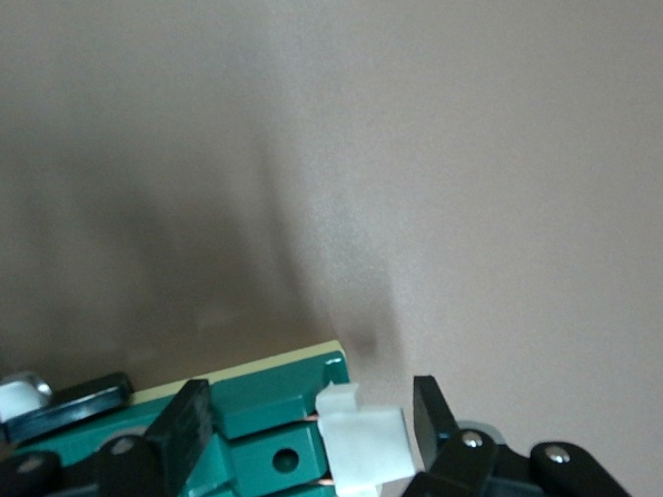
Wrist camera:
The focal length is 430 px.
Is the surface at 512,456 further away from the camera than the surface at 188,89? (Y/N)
N
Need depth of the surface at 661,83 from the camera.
20.4 centimetres
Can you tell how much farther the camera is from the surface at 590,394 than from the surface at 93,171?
3.8 centimetres
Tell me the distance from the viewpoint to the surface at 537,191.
19.9 centimetres
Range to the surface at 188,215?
17.8 centimetres
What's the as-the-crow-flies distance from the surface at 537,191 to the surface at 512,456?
13.0 centimetres
